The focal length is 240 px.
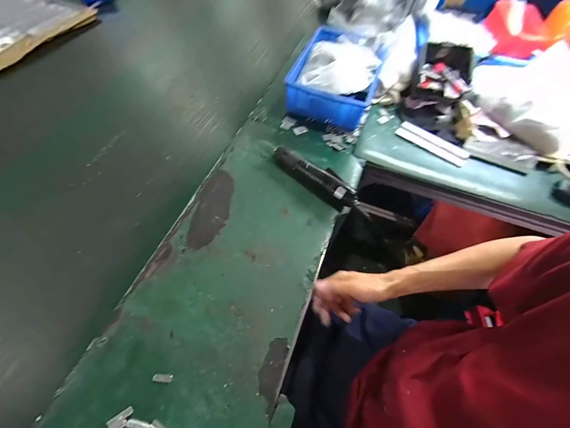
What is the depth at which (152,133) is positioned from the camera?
115.6cm

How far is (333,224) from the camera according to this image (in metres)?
0.478

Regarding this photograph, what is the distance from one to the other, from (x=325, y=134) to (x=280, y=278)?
36.1cm

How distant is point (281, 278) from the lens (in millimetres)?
420

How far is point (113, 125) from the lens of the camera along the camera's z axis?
1072 millimetres

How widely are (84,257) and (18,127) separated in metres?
0.543

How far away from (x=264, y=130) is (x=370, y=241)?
2.564 feet

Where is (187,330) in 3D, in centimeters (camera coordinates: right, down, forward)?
(-15.2, 17.9, 37.3)

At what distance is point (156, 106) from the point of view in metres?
1.094

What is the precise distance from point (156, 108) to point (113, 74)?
0.185m

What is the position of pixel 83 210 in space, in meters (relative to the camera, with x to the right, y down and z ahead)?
(-0.872, -0.014, 1.043)

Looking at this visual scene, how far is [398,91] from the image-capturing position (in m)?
0.612

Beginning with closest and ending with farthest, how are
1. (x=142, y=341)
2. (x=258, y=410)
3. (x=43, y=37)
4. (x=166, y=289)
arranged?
(x=258, y=410), (x=142, y=341), (x=166, y=289), (x=43, y=37)

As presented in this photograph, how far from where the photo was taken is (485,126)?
1.841 feet

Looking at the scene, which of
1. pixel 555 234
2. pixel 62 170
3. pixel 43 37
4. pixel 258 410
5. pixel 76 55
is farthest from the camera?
pixel 62 170

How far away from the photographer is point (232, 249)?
43.6cm

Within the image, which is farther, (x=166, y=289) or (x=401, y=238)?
(x=401, y=238)

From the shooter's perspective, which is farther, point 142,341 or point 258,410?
point 142,341

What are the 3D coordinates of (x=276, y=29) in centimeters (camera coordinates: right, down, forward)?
(-5.0, -106.7, 139.2)

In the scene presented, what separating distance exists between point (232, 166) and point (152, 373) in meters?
0.384

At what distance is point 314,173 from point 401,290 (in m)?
0.266

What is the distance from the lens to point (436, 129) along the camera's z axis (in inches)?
22.80

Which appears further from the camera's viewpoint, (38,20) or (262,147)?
(38,20)
